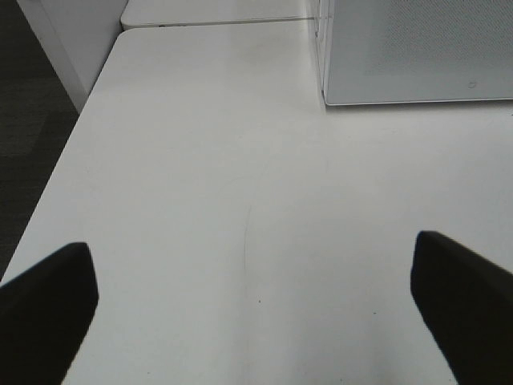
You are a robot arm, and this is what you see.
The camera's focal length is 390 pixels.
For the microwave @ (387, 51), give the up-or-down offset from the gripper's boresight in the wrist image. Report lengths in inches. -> 1.7 inches up.
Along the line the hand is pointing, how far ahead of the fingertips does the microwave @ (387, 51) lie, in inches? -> ~14.9 inches.
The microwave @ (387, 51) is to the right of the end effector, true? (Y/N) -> Y.
